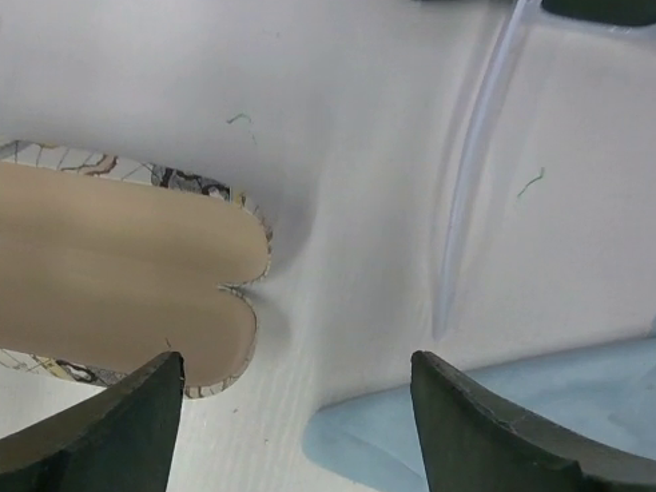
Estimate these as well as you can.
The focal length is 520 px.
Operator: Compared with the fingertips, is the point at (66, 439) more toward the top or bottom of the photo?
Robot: Bottom.
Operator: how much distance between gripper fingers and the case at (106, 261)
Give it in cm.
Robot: 14.0cm.
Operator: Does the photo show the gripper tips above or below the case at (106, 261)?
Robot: Below.
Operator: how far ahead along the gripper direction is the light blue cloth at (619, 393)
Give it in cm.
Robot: 3.4cm.
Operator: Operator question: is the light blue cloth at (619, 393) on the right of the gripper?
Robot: Yes.
